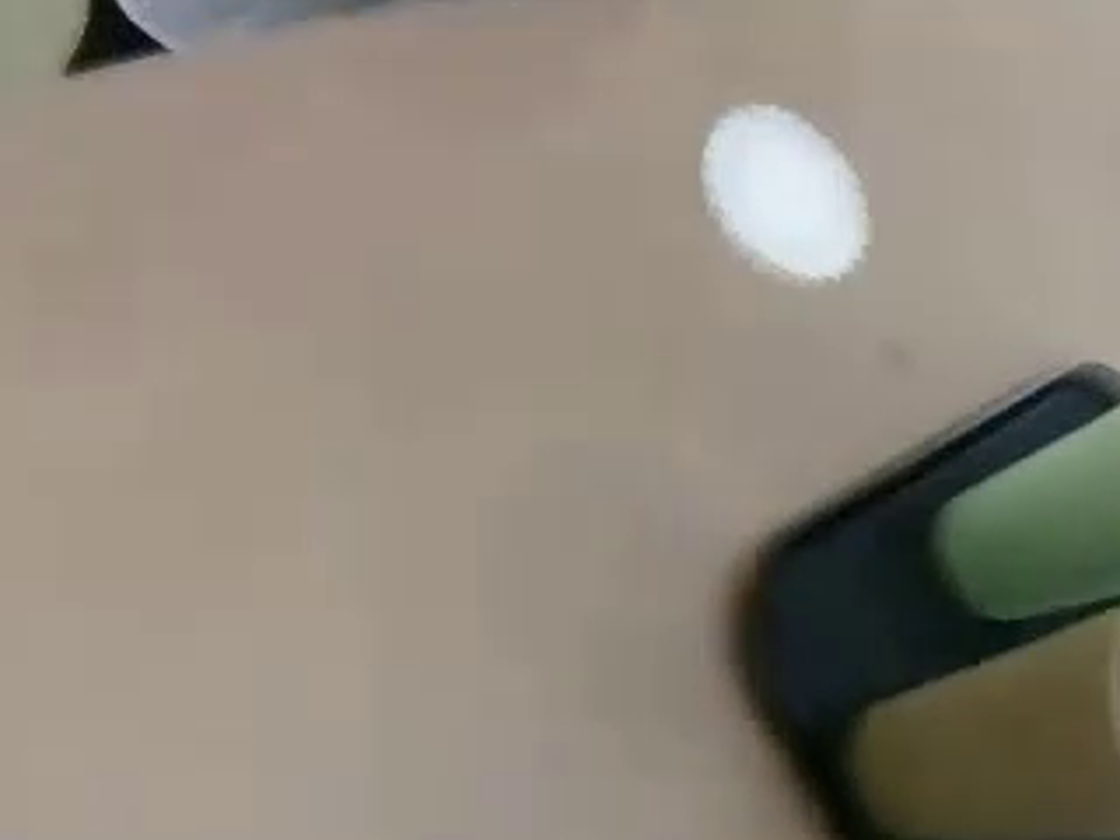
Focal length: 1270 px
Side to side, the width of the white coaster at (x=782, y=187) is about 9.5 cm.
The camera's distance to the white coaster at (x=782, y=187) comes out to 57.8 cm.
